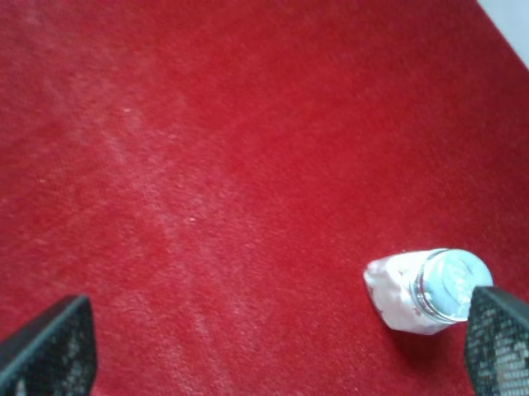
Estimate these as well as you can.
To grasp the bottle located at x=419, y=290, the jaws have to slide right.
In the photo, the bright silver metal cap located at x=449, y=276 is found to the right of the gripper.
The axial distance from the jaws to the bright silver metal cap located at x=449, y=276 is 8.6 centimeters.
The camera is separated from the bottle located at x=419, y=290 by 22.1 centimeters.
